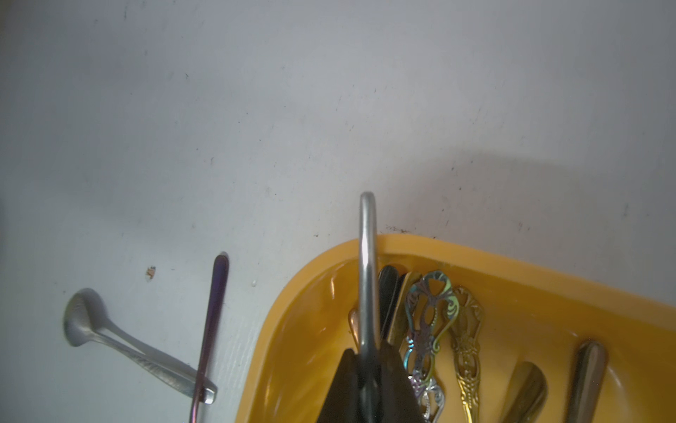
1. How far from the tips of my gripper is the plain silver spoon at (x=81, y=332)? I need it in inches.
9.9 in
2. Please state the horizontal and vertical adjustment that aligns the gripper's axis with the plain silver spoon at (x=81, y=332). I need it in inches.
9.0 in to the left, 3.1 in down
